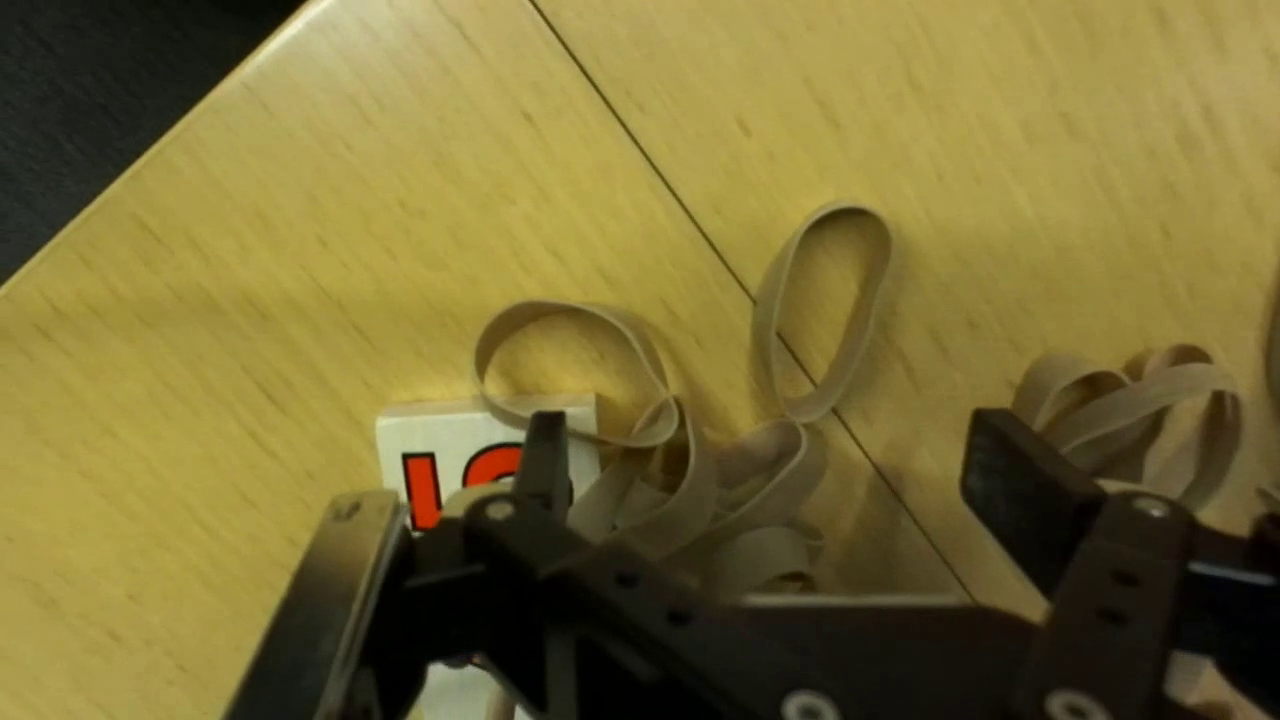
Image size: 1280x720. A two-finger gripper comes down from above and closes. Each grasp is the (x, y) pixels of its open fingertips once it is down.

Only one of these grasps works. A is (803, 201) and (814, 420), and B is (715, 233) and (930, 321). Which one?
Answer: B

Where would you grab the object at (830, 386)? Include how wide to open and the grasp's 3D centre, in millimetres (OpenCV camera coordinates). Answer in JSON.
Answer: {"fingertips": [[713, 286], [902, 339]], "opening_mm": 49, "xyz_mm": [41, -11, 177]}

